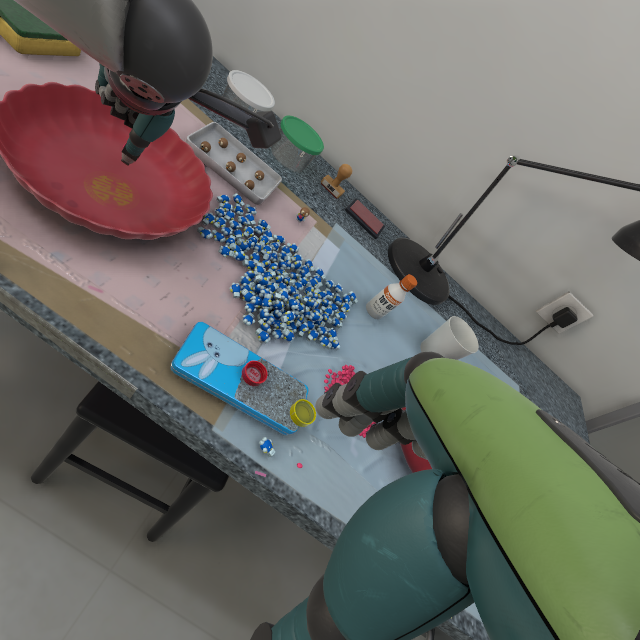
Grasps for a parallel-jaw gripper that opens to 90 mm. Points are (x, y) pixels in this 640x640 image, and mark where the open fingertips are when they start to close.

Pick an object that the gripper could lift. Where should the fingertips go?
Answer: [[389, 280], [407, 302]]

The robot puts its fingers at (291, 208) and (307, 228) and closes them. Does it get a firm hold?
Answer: Yes

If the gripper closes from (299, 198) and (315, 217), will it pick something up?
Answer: No

